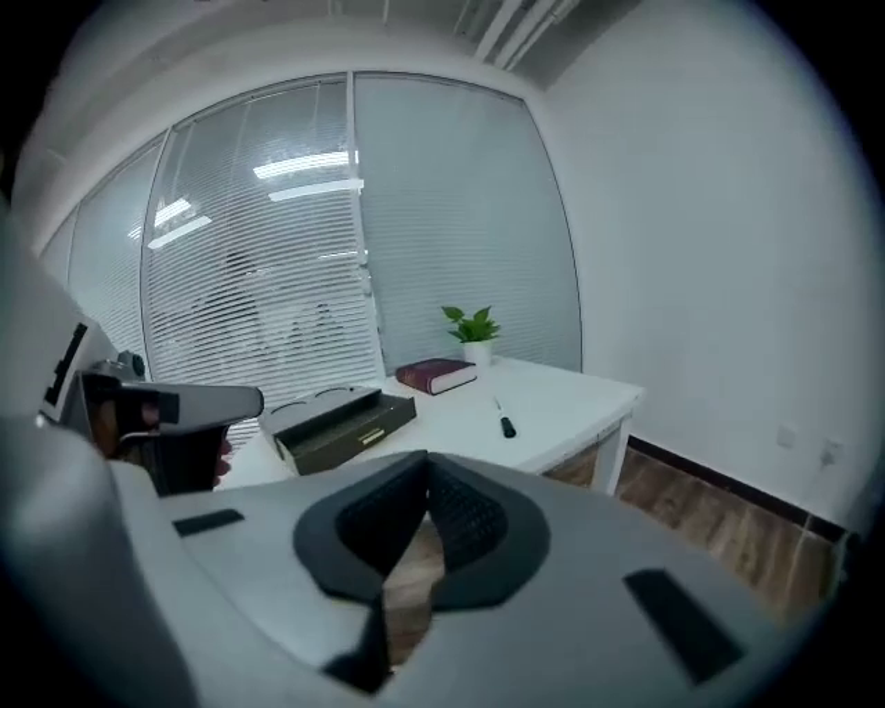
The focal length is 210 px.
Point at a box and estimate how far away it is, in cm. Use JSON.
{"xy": [321, 432], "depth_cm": 33.0}
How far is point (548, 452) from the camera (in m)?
0.242
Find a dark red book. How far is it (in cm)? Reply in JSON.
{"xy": [432, 376], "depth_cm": 51.5}
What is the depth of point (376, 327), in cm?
73.6
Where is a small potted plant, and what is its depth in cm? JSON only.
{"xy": [477, 331], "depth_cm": 68.6}
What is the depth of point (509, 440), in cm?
27.7
